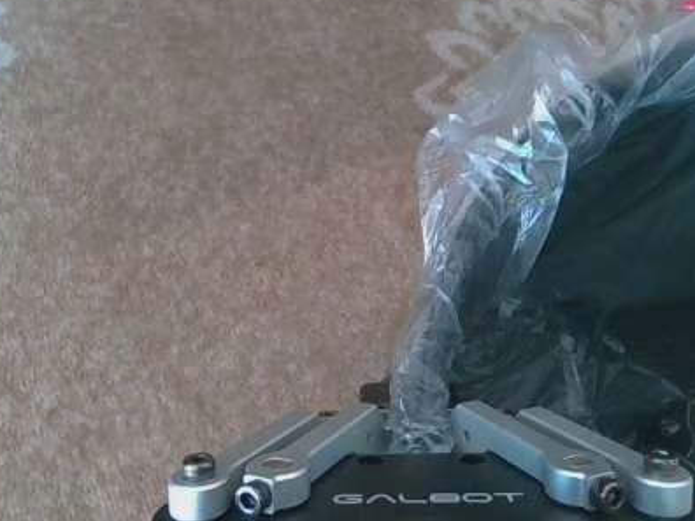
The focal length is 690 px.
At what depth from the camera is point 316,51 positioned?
0.537 meters

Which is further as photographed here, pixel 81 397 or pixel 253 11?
pixel 253 11

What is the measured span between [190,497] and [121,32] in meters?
0.469

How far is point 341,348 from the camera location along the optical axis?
1.476 feet

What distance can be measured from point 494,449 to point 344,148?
1.215ft

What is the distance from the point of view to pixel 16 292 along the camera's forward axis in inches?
17.36

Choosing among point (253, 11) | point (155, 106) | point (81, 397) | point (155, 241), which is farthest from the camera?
point (253, 11)

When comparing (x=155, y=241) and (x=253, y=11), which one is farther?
(x=253, y=11)

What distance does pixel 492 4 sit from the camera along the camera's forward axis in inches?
22.70

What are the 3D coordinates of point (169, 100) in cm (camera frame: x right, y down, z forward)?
(-13.0, -11.7, 50.5)

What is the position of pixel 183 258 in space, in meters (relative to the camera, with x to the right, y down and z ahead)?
(-0.108, -0.001, 0.462)

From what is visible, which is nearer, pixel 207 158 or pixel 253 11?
pixel 207 158

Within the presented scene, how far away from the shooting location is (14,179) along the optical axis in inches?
18.46

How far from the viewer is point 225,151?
494mm

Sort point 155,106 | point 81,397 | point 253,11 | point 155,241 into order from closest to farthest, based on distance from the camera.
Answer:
point 81,397, point 155,241, point 155,106, point 253,11

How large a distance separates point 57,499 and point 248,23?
1.185 ft

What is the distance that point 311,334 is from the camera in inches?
17.77

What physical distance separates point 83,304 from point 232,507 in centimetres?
33.5

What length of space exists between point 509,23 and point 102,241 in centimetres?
36.9

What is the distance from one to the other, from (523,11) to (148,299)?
38.8 centimetres

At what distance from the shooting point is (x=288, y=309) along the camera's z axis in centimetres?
45.6

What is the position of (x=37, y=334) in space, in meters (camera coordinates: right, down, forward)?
(-0.190, 0.045, 0.433)

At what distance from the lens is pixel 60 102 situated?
0.495 meters
